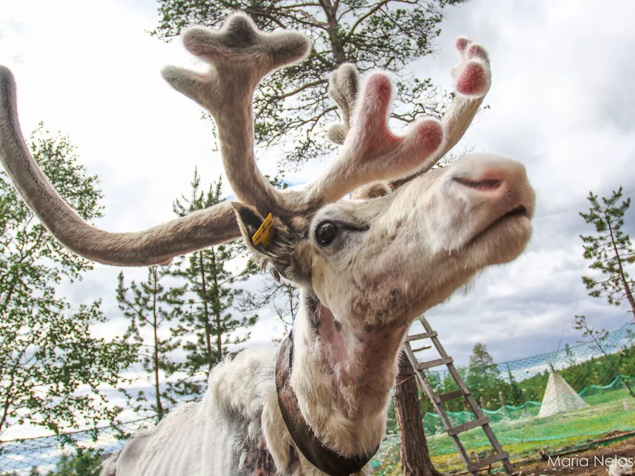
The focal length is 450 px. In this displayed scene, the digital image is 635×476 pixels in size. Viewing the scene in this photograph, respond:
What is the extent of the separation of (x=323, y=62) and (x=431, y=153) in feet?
24.6

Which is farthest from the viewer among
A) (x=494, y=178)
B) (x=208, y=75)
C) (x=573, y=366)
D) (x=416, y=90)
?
(x=573, y=366)

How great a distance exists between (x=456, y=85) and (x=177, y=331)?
1393 cm

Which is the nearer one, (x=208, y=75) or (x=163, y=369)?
(x=208, y=75)

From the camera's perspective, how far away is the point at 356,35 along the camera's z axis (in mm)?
9185

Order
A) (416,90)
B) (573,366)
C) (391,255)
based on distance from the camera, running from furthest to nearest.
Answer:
1. (573,366)
2. (416,90)
3. (391,255)

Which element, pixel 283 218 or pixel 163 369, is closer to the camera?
pixel 283 218

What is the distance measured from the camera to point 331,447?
67.1 inches

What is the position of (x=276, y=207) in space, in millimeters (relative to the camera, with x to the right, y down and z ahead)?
(-187, -138, 2079)

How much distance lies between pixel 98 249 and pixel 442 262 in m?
1.54

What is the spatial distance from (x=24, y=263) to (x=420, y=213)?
12443 millimetres

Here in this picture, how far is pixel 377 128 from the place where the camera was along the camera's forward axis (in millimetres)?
2119

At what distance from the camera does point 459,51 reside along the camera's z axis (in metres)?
2.56

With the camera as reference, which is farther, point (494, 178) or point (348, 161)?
point (348, 161)

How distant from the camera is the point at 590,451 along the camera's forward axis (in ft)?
26.9

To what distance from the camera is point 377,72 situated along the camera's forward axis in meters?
2.08

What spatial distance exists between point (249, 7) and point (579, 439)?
464 inches

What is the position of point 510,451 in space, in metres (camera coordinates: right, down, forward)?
(4.58, 5.04, 10.66)

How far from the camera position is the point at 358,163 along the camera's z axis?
215 centimetres

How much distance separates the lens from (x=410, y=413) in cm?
719

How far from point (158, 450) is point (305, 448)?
1.57 m

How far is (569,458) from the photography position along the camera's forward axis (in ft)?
25.5

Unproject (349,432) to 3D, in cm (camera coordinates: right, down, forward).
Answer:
(12, 74, 173)
